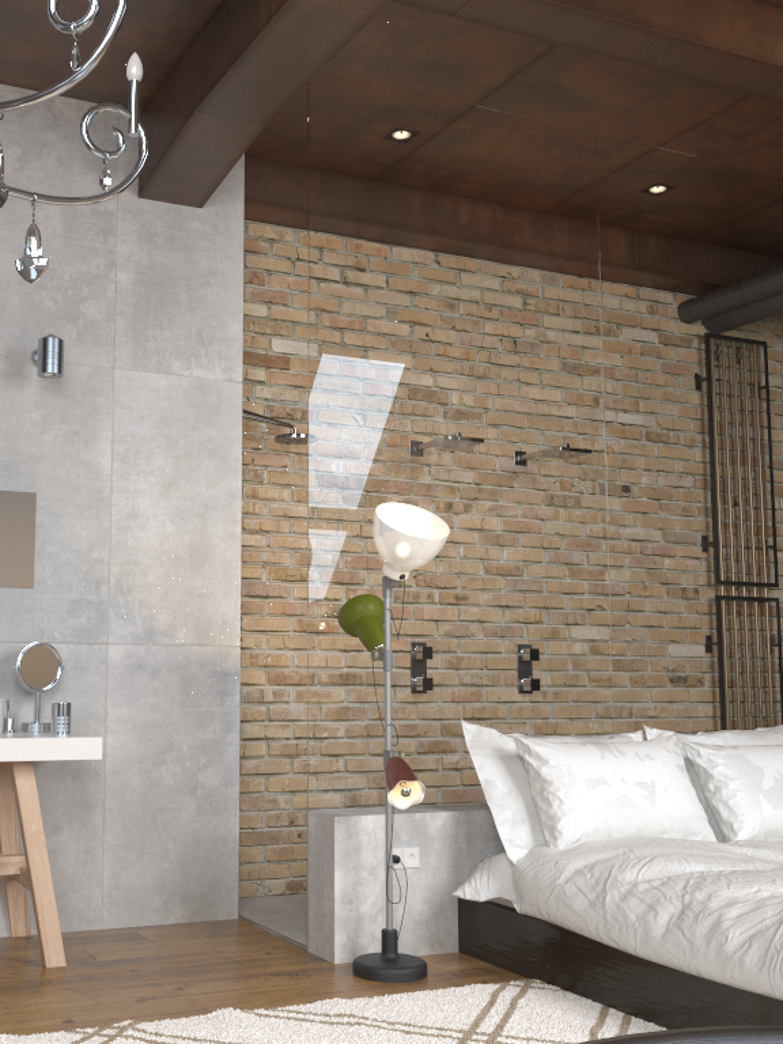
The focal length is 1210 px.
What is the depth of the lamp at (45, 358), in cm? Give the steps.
Edge pixels: (47, 335), (47, 377)
Real size ≈ 16.6 cm
Apparent size = 377 − 335 = 42 px
Distance from the camera = focal length × real size ÷ apparent size = 1210 × 16.6 ÷ 42 = 478.2 cm
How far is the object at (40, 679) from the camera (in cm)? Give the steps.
Edge pixels: (35, 641), (46, 734)
Real size ≈ 35.5 cm
Apparent size = √((46 − 35)² + (734 − 641)²) = 94 px
Distance from the camera = focal length × real size ÷ apparent size = 1210 × 35.5 ÷ 94 = 457.0 cm
